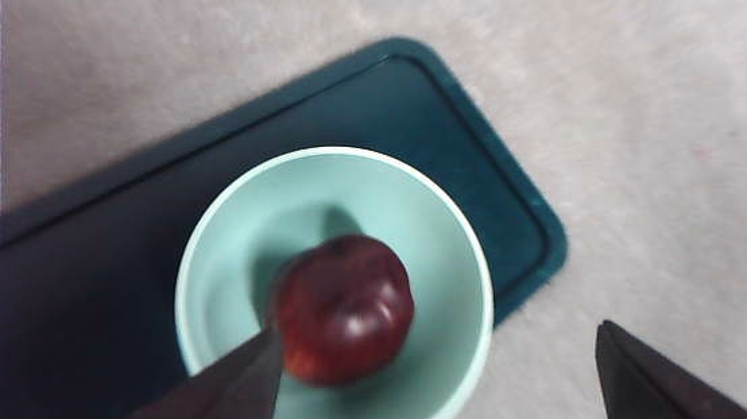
[request] The plum: how wide (centimetres)?
[reply] 5 cm
